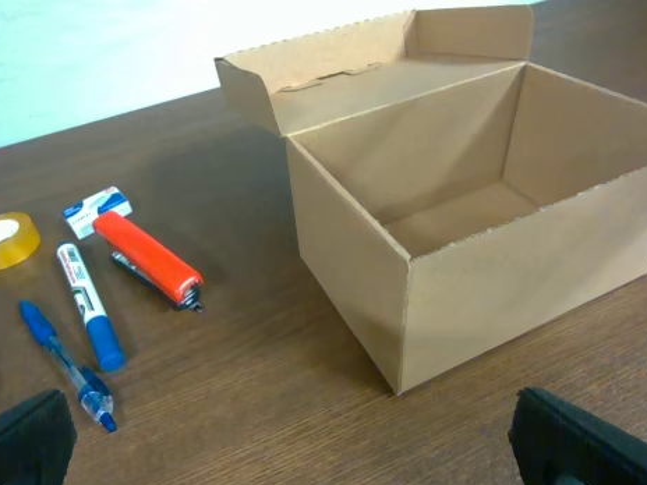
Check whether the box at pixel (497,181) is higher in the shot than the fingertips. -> Yes.
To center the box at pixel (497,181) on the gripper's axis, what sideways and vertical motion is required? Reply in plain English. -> You'd move 16.9 cm right and 4.3 cm down.
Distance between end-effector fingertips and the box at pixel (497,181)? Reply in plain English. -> About 34.7 cm straight-line.
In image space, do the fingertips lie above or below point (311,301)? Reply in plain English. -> In the picture, the fingertips are below point (311,301).
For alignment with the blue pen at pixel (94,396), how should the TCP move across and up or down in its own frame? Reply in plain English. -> You'd move 11.7 cm left and 11.7 cm down.
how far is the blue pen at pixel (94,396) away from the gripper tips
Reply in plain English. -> 20.9 cm from the fingertips.
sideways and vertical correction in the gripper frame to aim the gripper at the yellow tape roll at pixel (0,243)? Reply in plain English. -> You'd move 24.2 cm left and 8.2 cm down.
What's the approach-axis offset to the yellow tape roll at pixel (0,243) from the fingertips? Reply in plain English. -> 26.0 cm more.
